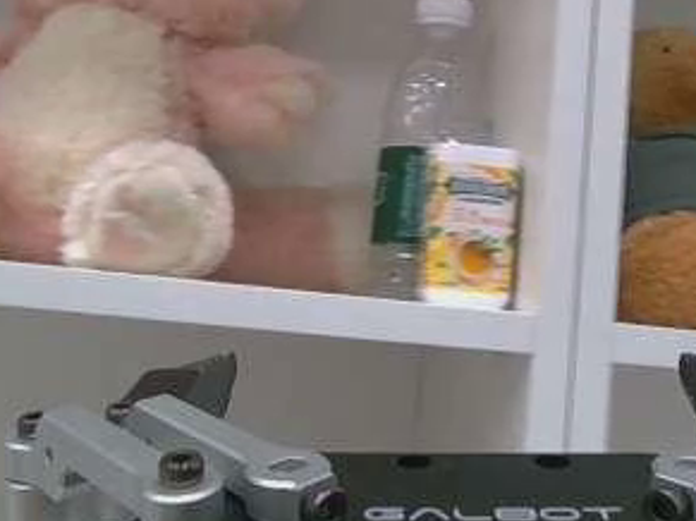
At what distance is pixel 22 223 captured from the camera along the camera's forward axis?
1.598ft

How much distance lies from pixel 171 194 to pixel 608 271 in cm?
20.0

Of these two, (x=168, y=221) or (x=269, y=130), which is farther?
(x=269, y=130)

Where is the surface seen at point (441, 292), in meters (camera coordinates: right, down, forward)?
(0.045, 0.015, 0.450)

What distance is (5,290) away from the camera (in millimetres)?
392

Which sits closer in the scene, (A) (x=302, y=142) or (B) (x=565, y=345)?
(B) (x=565, y=345)

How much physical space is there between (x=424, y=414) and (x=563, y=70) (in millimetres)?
284

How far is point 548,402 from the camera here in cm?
42.0

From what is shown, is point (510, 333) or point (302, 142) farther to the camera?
point (302, 142)

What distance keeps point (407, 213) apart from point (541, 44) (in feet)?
0.38

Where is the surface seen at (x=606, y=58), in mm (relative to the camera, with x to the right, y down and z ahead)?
(123, -96, 430)

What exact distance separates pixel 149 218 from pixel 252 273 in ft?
0.54

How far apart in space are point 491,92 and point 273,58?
0.410ft

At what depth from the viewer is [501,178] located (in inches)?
17.79

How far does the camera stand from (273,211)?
58.9 cm

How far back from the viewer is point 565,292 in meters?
0.42

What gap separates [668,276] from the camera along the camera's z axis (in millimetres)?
443

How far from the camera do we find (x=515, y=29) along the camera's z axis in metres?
0.49

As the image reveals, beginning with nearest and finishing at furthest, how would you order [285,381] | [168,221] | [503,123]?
[168,221] → [503,123] → [285,381]

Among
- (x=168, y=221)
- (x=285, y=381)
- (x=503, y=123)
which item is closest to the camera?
(x=168, y=221)

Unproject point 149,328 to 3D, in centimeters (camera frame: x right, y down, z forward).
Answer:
(-12.9, 4.3, 63.2)

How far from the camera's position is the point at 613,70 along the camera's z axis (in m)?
0.43

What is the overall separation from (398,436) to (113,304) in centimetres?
30.3
